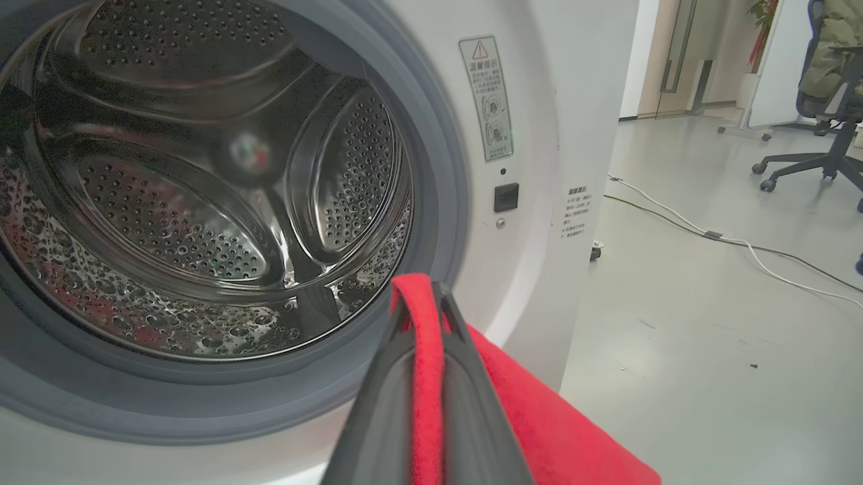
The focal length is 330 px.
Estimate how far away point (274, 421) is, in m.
0.255
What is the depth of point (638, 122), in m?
2.719
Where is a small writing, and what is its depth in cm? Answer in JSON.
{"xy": [578, 213], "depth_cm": 26.5}
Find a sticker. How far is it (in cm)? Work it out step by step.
Location: (489, 97)
Endpoints: (476, 38), (504, 157)
Size in the image = √((504 - 476)² + (157 - 38)²) = 122 px
Actual size ≈ 7.2 cm
Depth = focal length · actual size / size in the image = 330 · 7.2 / 122 = 19.5 cm
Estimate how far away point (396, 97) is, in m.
0.184
